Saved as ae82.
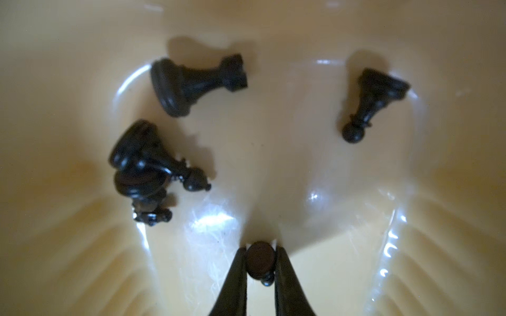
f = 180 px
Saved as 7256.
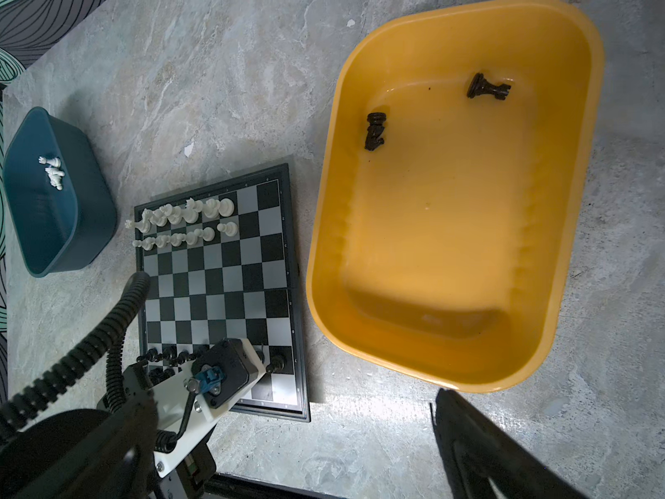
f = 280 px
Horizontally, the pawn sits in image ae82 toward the right.
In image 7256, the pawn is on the left.
